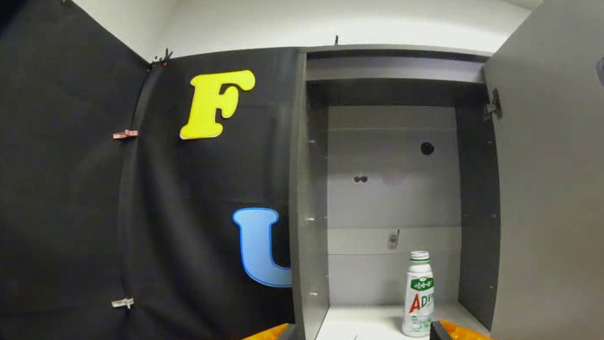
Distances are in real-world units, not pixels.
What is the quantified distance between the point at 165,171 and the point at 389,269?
2.810 feet

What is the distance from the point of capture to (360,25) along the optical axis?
42.42 inches

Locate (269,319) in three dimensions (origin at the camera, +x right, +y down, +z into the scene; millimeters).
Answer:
(-134, 558, 806)

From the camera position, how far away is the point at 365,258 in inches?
25.68

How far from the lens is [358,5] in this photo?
1104mm

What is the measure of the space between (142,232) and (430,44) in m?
1.468

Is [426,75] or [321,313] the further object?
[321,313]

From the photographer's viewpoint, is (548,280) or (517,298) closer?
(548,280)

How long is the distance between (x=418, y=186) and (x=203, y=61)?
103.4 centimetres

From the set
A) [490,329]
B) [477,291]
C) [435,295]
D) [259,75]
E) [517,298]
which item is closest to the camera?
[517,298]

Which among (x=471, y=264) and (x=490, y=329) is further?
(x=471, y=264)

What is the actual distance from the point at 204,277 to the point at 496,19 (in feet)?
6.285

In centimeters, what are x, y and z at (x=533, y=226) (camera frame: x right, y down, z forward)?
(31.3, 8.4, 27.5)

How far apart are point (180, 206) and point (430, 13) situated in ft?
4.764

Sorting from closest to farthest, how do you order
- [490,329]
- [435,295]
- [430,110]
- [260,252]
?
[490,329]
[435,295]
[430,110]
[260,252]

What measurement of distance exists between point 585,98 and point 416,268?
1.409 ft

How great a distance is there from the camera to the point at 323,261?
610 mm

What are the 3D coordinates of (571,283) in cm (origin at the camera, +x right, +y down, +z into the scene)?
(29.4, 14.0, 17.2)

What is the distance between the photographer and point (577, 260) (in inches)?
6.76

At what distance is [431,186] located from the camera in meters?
0.653

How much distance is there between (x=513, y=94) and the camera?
1.072ft

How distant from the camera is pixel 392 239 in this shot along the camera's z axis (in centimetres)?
64.6

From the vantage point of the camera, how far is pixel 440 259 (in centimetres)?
60.8
